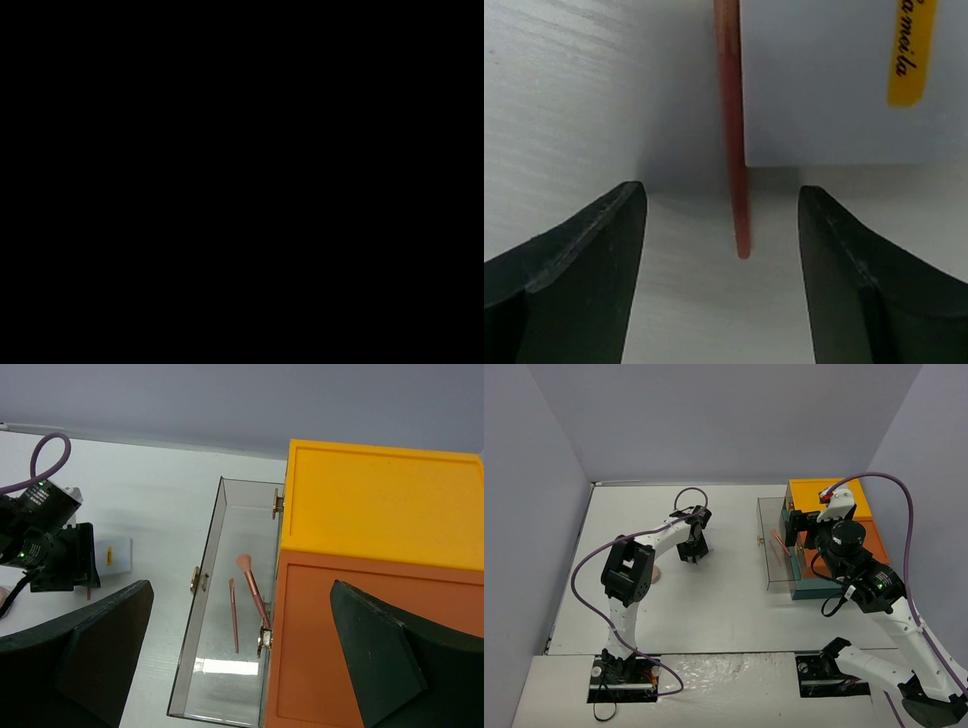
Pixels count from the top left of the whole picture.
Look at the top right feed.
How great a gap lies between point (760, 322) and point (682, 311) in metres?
0.026

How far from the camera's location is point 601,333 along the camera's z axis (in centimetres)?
10.8

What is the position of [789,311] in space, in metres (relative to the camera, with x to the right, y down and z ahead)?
(0.021, 0.043, 0.183)

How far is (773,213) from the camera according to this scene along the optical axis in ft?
0.522

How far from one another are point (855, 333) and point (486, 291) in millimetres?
51

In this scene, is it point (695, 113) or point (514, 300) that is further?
point (695, 113)

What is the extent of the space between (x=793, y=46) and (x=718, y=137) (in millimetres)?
36

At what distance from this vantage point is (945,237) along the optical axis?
0.534ft

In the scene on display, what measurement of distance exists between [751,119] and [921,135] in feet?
0.137

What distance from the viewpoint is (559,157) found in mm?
150

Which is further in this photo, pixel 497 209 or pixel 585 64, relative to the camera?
pixel 497 209

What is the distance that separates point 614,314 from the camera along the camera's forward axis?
119 mm

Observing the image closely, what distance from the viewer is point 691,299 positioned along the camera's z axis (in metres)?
0.181

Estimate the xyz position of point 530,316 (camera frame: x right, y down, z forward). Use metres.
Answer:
(-0.025, 0.017, 0.072)

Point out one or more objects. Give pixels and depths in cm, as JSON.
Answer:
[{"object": "red pencil", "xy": [726, 41], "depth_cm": 12.5}]

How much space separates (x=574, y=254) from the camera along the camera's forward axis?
0.311 feet

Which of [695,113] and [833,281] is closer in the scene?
[833,281]

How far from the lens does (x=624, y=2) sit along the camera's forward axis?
0.405 feet
